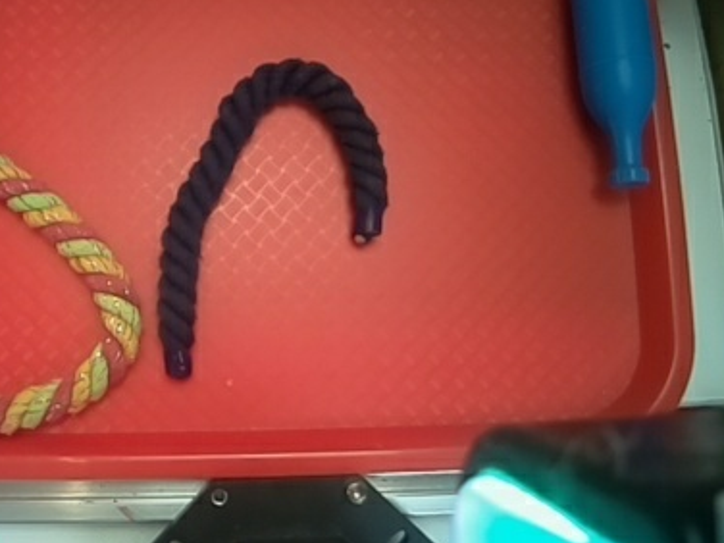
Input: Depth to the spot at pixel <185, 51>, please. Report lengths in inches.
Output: The depth is 11.9 inches.
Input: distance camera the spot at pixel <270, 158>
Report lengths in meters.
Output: The camera is 0.304 meters from the spot at pixel <270, 158>.
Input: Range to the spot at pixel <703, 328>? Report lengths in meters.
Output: Close to 0.347 meters.
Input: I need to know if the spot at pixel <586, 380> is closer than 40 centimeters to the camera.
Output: yes
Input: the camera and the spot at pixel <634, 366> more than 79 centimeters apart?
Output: no
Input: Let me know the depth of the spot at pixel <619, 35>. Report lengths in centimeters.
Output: I'd say 32.0 centimeters.
